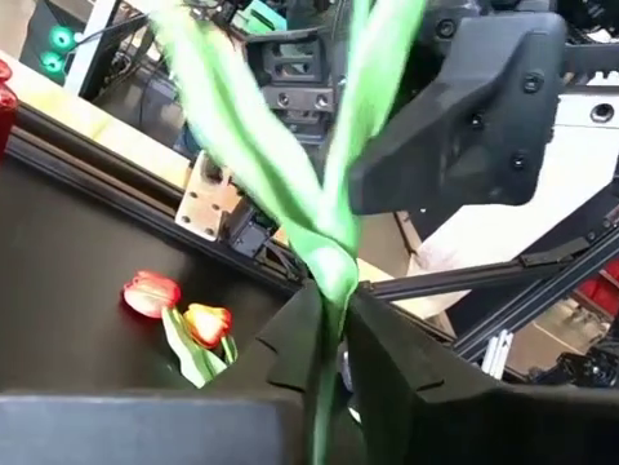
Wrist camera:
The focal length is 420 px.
Is point (x=35, y=380) nearer the camera than point (x=588, y=326), or is it the reverse?
Answer: point (x=35, y=380)
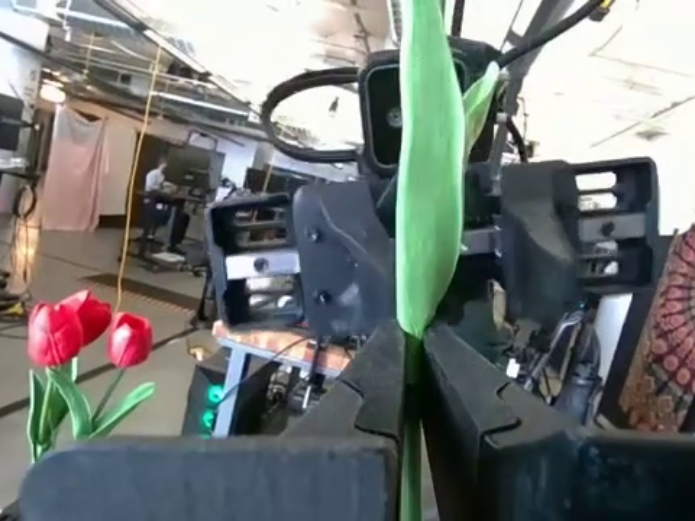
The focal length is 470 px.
Is point (x=388, y=381) nearer the camera than point (x=162, y=269), or is it the reverse?
Answer: point (x=388, y=381)
